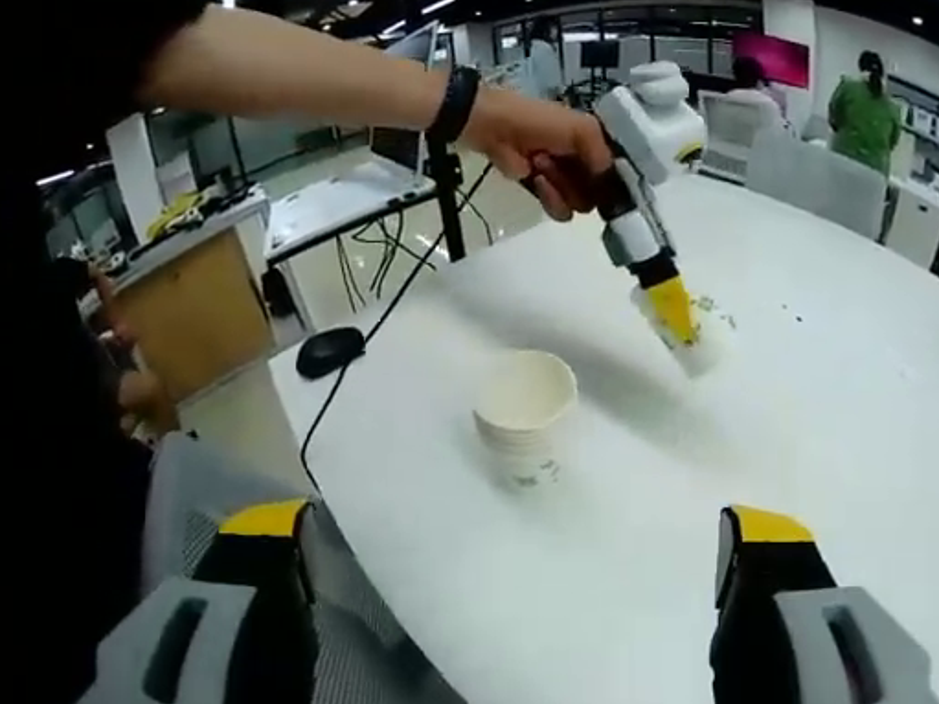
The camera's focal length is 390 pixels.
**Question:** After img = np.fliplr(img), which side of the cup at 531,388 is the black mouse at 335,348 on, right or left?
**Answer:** right

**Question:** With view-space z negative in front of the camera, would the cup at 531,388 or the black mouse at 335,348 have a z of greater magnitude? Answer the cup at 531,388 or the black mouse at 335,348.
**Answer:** the black mouse

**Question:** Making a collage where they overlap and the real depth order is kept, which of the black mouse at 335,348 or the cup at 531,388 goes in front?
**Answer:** the cup

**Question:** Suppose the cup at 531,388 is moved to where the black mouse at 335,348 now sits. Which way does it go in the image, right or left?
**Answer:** left

